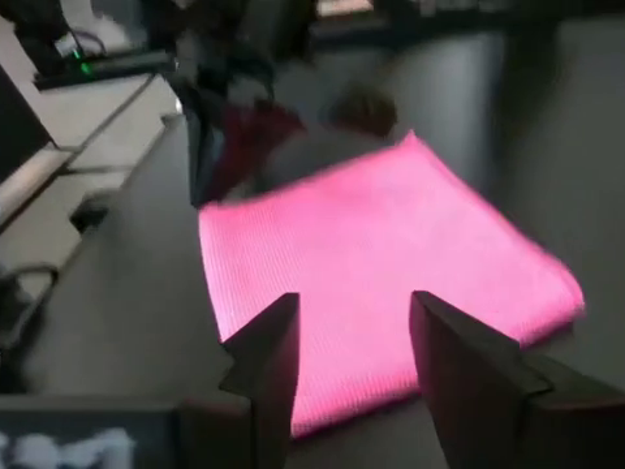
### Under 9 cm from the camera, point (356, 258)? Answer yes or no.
No

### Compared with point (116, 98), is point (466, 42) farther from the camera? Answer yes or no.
No

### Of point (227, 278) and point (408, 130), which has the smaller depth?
Point (227, 278)

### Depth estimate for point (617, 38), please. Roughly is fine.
35 cm

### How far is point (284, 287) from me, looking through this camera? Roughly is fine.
23 cm

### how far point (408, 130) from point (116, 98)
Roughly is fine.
269 cm

